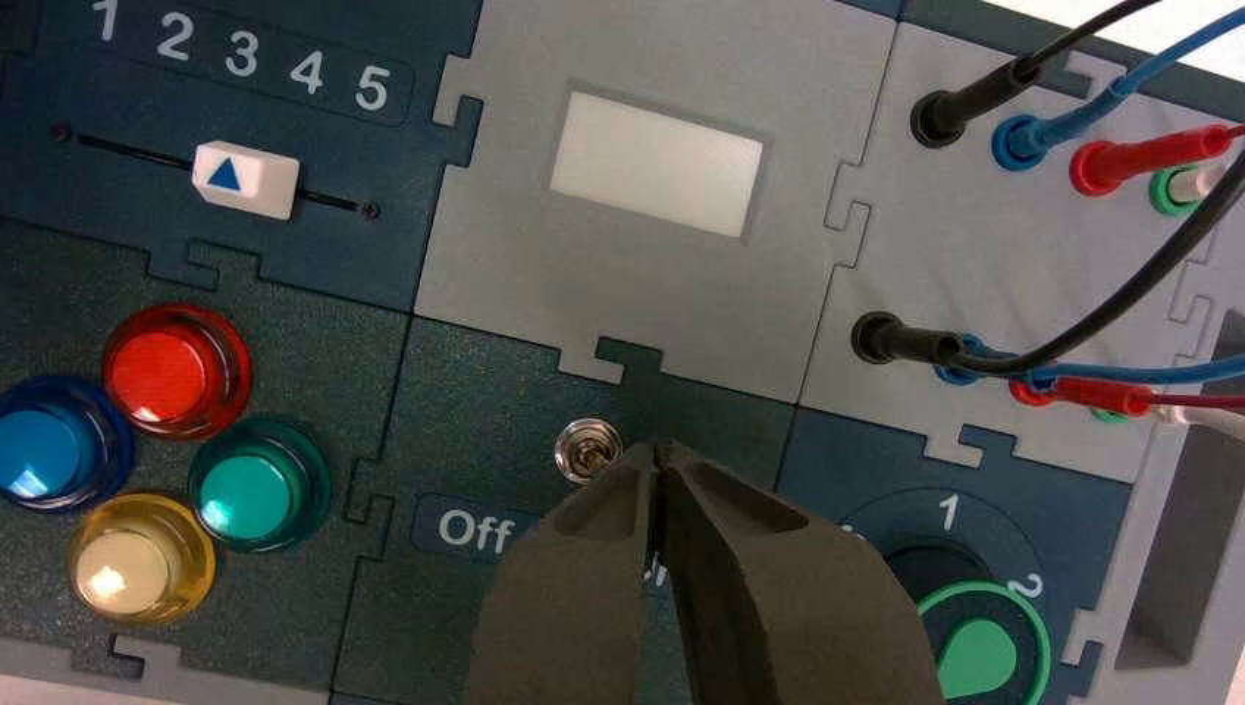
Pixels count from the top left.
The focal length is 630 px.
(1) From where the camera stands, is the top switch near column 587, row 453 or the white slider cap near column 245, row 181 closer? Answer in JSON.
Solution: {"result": "white slider cap"}
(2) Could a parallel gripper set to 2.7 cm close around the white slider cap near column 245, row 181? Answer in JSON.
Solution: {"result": true}
